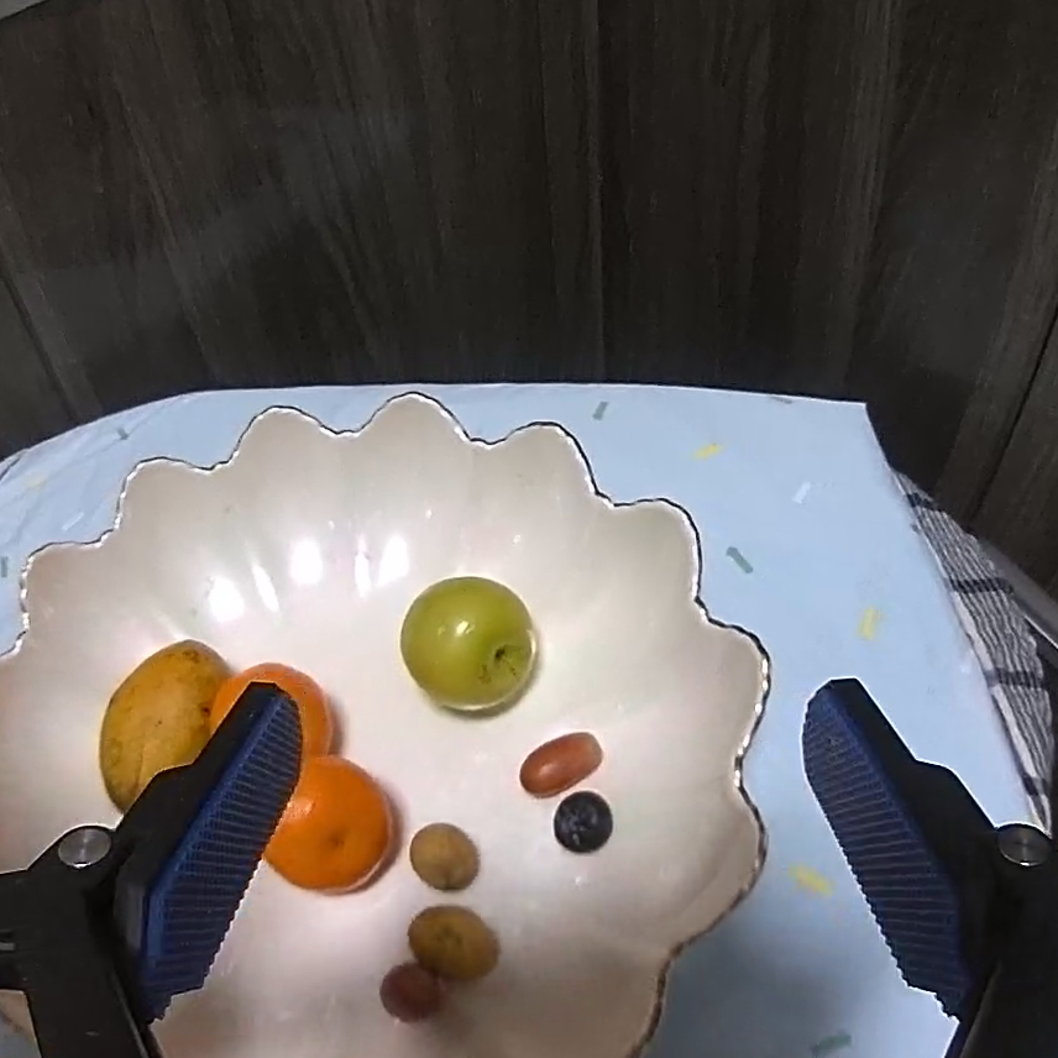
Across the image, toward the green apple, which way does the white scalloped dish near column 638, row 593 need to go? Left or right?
left
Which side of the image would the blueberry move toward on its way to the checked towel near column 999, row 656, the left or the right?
right
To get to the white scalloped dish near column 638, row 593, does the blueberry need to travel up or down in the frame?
up
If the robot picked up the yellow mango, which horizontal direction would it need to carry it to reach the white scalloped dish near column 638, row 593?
right
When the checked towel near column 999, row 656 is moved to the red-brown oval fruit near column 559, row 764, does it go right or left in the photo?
left
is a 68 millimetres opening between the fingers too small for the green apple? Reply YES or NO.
NO
